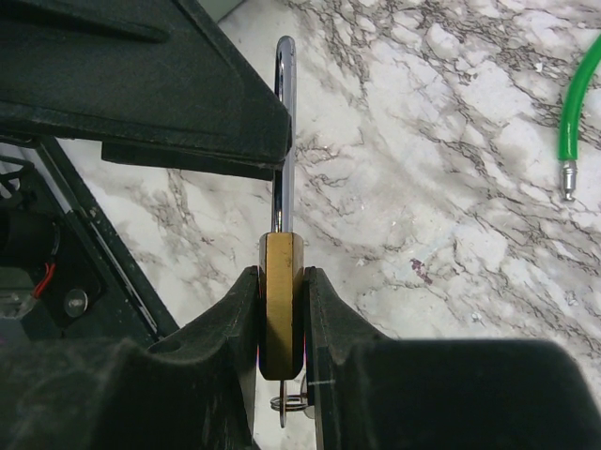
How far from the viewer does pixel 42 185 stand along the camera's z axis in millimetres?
435

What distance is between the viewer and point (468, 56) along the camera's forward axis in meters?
0.325

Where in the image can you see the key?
(286,406)

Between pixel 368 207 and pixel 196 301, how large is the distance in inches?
7.41

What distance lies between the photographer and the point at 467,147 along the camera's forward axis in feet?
1.028

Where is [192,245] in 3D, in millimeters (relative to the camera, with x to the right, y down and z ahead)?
(-112, 18, 371)

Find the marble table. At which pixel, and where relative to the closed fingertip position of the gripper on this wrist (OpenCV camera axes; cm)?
(451, 187), offset (13.1, -5.3, 16.2)

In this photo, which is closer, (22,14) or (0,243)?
(22,14)

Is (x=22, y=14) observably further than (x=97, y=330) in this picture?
No

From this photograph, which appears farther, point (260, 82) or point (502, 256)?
point (502, 256)

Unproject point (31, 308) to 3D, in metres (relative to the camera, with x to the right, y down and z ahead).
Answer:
(-0.307, 0.092, 0.411)

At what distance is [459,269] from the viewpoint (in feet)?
0.984

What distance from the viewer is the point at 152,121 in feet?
0.274

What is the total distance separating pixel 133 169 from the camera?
40.6cm

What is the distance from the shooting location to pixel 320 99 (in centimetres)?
35.7

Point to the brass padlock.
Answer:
(283,300)

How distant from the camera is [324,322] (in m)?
0.088

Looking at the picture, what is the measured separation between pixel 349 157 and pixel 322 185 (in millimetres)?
35

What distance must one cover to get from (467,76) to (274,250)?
294mm

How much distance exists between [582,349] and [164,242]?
1.229 feet
